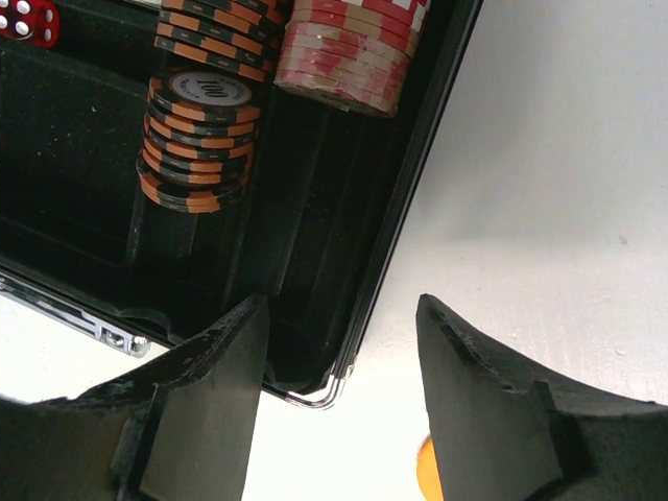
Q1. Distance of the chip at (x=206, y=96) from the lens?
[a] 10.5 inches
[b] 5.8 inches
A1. b

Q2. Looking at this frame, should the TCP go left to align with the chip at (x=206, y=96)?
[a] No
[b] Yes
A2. b

